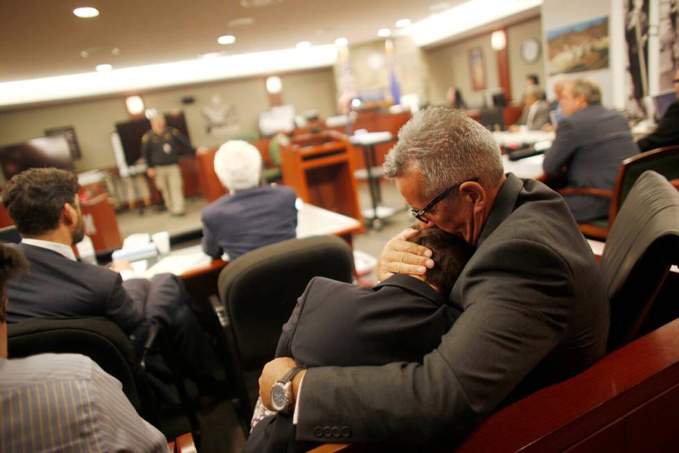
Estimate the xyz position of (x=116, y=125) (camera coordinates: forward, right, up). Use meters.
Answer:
(8.90, -4.58, 2.06)

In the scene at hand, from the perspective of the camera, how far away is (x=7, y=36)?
4.36 metres

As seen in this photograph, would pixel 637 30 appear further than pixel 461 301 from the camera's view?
Yes

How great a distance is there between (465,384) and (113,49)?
261 inches

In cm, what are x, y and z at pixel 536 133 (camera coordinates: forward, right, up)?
(488, 222, 105)

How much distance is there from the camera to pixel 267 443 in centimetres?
89

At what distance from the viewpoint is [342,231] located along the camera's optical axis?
2.48 meters

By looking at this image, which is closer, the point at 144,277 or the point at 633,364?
the point at 633,364

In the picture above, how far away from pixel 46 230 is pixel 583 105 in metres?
3.22

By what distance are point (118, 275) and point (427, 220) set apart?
3.99 feet

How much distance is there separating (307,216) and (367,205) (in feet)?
11.1

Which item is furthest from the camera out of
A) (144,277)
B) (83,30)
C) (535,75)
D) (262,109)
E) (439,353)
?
(262,109)

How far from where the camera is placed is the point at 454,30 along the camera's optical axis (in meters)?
8.84

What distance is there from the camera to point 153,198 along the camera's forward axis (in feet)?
30.1

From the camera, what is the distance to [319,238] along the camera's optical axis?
1.64 m

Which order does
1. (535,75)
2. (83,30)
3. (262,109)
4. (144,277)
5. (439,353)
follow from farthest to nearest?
(262,109) → (535,75) → (83,30) → (144,277) → (439,353)

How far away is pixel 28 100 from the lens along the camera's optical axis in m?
8.25

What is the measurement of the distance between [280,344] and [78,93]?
953 cm

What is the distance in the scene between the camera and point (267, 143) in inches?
326

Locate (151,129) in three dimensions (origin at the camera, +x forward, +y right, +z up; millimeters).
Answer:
(9172, -3985, 2055)

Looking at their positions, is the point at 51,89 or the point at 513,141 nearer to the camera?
the point at 513,141

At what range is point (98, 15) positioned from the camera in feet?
13.3

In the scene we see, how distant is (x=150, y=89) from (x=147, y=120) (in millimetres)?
659
